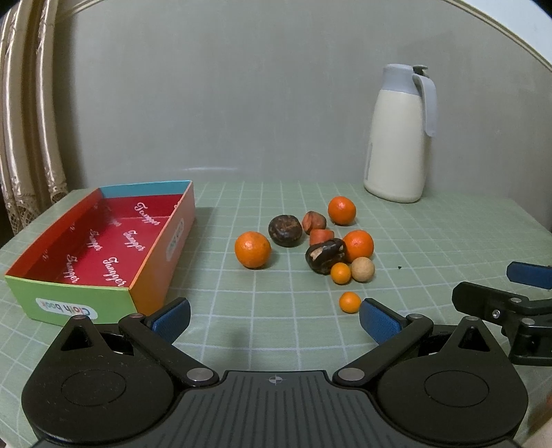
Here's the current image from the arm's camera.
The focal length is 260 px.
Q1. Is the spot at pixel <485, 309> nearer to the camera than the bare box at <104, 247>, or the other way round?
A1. the spot at pixel <485, 309>

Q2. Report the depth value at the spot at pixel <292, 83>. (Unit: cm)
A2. 46.5 centimetres

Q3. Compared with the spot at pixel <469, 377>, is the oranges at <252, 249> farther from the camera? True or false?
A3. true

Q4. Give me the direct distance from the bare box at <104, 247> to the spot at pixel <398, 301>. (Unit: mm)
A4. 360 millimetres

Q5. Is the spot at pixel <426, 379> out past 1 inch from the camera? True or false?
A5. true

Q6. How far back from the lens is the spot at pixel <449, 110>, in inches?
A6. 18.2 inches

